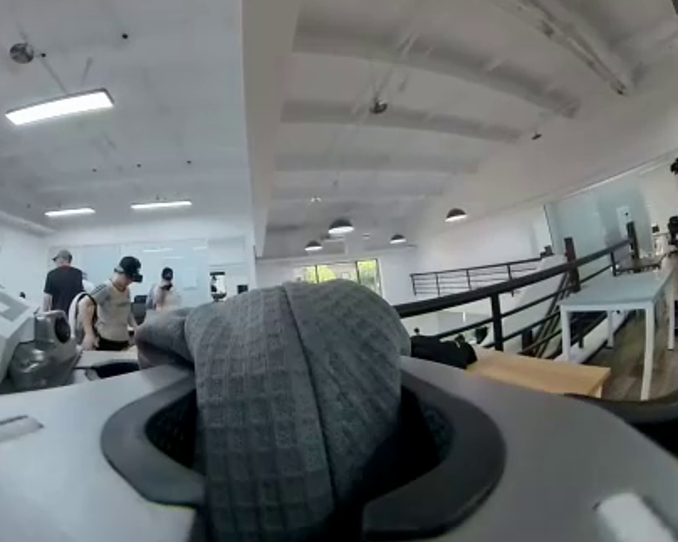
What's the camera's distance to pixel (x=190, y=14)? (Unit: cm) 137.9 cm
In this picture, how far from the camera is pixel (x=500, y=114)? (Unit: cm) 403.3 cm
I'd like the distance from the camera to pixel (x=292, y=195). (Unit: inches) 232.8 in
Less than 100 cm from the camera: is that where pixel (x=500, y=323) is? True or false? false
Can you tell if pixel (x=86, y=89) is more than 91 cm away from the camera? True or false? true
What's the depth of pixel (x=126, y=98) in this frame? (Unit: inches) 85.2 in
